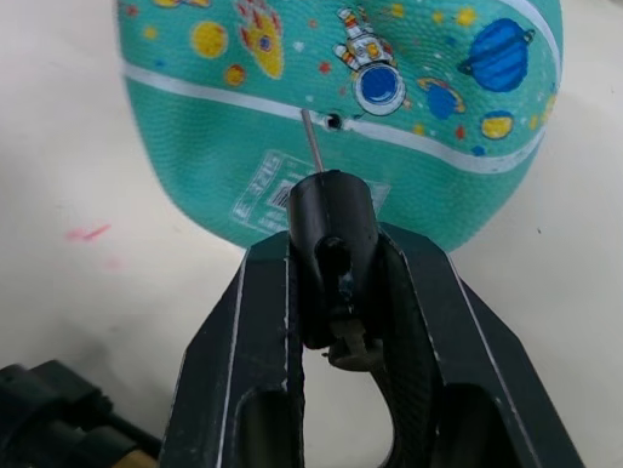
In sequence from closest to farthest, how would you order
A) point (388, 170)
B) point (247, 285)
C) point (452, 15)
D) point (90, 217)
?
point (247, 285), point (452, 15), point (388, 170), point (90, 217)

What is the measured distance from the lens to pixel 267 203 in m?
0.176

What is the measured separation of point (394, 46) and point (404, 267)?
0.094 m

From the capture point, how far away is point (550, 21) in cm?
13.1

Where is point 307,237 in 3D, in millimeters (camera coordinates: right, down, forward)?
(-1, 0, 84)

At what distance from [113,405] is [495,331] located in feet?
0.550

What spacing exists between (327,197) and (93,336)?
6.25 inches

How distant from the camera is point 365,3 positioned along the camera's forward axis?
0.141 m

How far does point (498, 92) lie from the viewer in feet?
0.428

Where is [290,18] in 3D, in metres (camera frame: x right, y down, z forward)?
(-0.007, -0.076, 0.163)

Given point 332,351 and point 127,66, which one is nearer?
point 332,351

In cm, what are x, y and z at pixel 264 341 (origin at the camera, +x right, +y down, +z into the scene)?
(-0.6, 1.4, 6.4)

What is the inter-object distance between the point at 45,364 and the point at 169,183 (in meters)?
0.089

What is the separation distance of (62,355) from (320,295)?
0.533 ft

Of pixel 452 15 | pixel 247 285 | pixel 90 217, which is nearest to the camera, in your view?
pixel 247 285

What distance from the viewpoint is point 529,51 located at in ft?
0.420

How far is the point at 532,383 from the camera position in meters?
0.063

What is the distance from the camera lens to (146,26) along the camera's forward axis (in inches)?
6.48

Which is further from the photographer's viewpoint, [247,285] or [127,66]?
[127,66]

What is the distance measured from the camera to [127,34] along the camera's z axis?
168 millimetres

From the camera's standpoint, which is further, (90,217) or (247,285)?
(90,217)

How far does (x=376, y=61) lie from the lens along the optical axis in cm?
15.7
